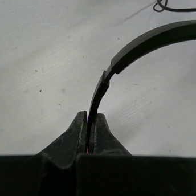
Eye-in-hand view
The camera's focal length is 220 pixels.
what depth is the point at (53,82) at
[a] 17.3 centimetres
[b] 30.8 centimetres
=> [b] 30.8 centimetres
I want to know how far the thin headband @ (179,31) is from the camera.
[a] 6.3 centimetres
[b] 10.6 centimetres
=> [b] 10.6 centimetres
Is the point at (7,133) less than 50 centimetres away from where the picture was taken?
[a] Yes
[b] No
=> [a] Yes
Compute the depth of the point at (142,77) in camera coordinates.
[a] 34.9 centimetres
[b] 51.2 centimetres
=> [a] 34.9 centimetres
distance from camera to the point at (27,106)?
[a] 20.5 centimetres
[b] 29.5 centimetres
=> [b] 29.5 centimetres
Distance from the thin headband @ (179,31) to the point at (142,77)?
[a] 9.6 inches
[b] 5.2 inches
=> [a] 9.6 inches
